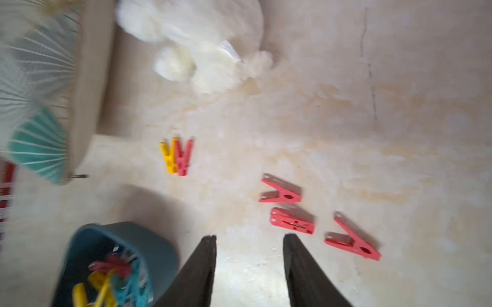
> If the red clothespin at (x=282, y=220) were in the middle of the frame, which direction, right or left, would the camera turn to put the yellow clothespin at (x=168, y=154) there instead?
Left.
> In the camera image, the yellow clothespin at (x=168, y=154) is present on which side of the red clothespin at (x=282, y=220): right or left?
Left.
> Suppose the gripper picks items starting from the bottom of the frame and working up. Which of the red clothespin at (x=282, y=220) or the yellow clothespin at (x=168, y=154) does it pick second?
The yellow clothespin.
